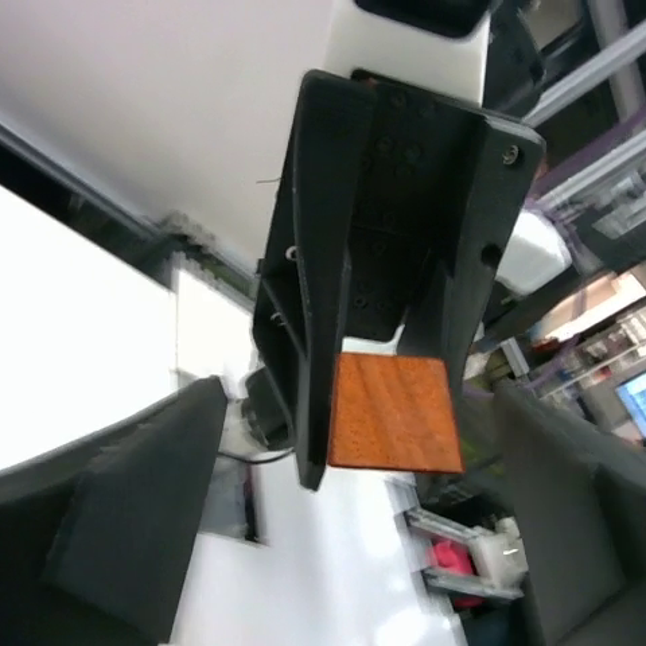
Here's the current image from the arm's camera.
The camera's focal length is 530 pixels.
Prompt: Robot, how far are your fingertips from the block, in cm? Return JSON.
Response: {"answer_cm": 2.3}

